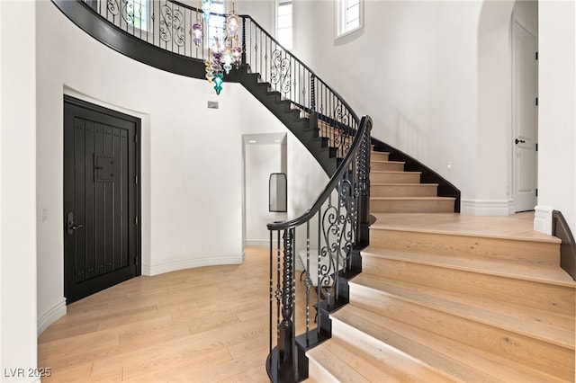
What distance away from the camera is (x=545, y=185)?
2.07 meters

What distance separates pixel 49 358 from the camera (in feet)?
7.68

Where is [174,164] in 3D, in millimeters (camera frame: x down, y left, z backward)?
(-452, 1938, -4805)

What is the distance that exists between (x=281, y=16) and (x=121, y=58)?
4158 mm

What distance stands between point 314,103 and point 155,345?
4035 millimetres

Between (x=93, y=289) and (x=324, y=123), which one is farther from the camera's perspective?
(x=324, y=123)

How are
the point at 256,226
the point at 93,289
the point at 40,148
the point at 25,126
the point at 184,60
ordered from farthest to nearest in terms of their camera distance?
1. the point at 256,226
2. the point at 184,60
3. the point at 93,289
4. the point at 40,148
5. the point at 25,126

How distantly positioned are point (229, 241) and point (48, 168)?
3.07m

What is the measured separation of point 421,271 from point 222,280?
318cm

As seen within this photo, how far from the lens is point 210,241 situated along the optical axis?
5.25m

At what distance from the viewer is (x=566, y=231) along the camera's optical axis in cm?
177

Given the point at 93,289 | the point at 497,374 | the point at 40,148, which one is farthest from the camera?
the point at 93,289

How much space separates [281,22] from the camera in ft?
22.1

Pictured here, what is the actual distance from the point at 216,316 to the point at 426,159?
11.8 ft

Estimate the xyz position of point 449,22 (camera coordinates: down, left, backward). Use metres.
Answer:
(-2.28, -2.18, -3.80)

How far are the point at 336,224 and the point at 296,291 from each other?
1954mm

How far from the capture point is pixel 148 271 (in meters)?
4.55

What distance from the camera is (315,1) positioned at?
6207mm

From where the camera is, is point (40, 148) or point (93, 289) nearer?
point (40, 148)

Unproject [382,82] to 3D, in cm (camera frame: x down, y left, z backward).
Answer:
(-191, -164, -493)

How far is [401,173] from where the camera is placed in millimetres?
4113

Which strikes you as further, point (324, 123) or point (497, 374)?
point (324, 123)

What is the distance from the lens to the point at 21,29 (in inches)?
73.4
